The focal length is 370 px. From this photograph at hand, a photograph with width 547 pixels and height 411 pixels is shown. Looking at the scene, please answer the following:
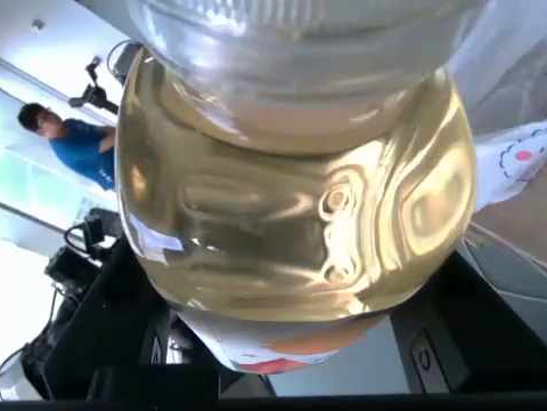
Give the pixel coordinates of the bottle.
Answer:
[296,195]

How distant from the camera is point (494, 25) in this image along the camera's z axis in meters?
0.467

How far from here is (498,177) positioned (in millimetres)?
415

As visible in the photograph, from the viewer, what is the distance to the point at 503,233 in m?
0.486

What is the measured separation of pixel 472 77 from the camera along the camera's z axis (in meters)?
0.500

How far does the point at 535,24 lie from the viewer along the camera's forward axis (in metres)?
0.471

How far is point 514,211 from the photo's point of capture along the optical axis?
488 mm

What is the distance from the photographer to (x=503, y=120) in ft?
1.753
